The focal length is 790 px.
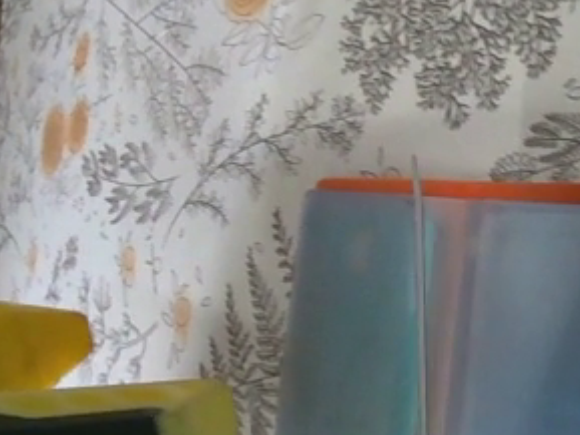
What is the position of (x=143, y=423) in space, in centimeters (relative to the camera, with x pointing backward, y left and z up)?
(-16.4, 2.9, -4.1)

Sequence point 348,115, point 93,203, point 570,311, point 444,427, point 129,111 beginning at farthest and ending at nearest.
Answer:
1. point 93,203
2. point 129,111
3. point 348,115
4. point 444,427
5. point 570,311

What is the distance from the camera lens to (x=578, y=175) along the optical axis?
0.154 meters

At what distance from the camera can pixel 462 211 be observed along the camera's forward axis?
169mm

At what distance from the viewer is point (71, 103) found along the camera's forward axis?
0.435m

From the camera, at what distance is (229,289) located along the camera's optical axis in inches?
10.80

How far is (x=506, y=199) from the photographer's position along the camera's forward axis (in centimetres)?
15.6

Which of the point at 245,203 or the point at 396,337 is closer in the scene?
the point at 396,337

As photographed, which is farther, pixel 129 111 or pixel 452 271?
pixel 129 111

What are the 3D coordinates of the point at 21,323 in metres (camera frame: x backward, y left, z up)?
(-0.271, 0.086, -0.034)

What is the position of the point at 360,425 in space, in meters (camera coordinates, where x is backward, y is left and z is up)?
(-0.189, -0.017, -0.050)

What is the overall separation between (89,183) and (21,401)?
0.802 feet

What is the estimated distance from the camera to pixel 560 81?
160 mm

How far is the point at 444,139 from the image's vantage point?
7.46 inches

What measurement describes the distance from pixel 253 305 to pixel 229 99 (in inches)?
3.00

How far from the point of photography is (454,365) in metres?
0.167

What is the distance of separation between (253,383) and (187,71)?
0.426ft

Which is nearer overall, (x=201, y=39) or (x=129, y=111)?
(x=201, y=39)

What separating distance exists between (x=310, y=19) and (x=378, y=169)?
62mm

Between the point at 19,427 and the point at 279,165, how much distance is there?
0.125m

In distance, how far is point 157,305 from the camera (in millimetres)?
323

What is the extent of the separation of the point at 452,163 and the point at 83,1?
0.305 m

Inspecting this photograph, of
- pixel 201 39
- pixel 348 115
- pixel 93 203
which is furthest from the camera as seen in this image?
pixel 93 203
